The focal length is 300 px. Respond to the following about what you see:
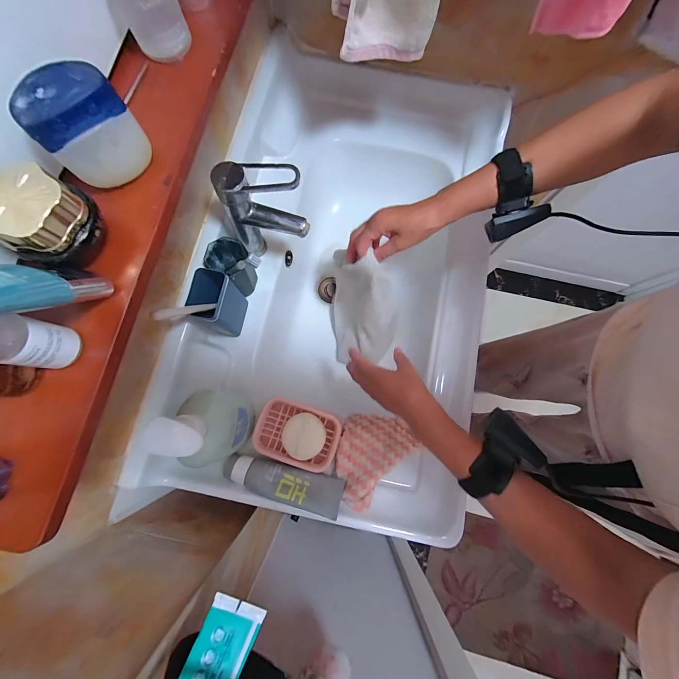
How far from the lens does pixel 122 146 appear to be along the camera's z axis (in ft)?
0.68

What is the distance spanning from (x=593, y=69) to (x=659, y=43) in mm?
187

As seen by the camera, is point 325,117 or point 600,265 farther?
point 600,265

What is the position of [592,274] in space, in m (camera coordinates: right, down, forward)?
(1.062, -0.271, 1.244)

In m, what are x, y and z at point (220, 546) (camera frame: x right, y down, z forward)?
(-0.165, 0.286, 0.411)

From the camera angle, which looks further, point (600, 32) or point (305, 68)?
point (305, 68)

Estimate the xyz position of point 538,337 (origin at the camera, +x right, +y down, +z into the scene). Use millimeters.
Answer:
(421, -4, 629)

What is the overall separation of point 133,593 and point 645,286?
1790 millimetres

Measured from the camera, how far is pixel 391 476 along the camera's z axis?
46.0cm

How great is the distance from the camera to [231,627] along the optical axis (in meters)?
0.25

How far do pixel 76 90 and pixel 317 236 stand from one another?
0.48 metres

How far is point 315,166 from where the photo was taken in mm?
598

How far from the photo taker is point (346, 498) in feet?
1.40

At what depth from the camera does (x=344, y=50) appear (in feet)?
1.29

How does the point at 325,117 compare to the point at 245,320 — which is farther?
the point at 325,117

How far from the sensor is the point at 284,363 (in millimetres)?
584

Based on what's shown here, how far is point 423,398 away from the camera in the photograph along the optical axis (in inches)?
14.80

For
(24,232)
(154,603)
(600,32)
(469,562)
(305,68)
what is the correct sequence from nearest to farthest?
1. (24,232)
2. (154,603)
3. (600,32)
4. (305,68)
5. (469,562)

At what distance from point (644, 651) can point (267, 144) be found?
76.0 centimetres

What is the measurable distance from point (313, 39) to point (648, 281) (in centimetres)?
149.8

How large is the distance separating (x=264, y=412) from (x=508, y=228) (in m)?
0.42

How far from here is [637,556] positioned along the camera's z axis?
271mm

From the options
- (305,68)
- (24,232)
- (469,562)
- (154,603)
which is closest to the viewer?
(24,232)
